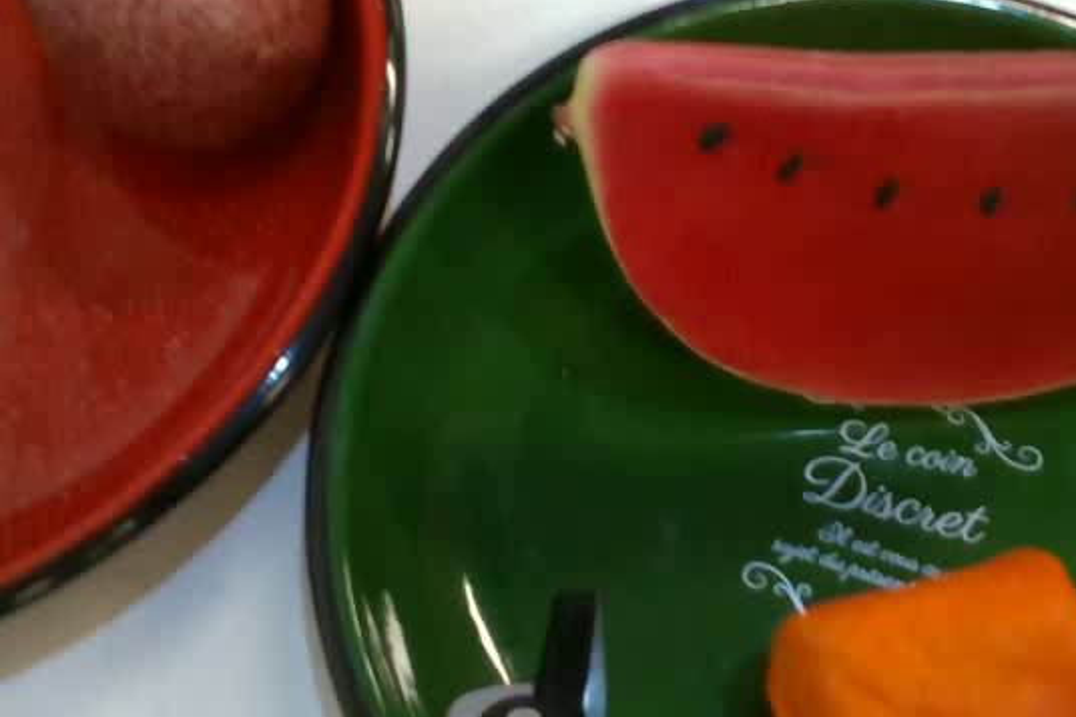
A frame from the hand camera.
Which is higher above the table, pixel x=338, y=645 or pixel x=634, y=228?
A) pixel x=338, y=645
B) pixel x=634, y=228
B

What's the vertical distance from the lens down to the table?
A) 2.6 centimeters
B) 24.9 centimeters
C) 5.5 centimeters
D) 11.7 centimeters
B

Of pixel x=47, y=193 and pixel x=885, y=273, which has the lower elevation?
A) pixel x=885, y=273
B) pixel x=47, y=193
B

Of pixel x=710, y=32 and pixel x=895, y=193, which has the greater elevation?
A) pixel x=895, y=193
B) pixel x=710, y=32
A

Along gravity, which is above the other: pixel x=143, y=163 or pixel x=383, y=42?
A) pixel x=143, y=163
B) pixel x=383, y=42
B

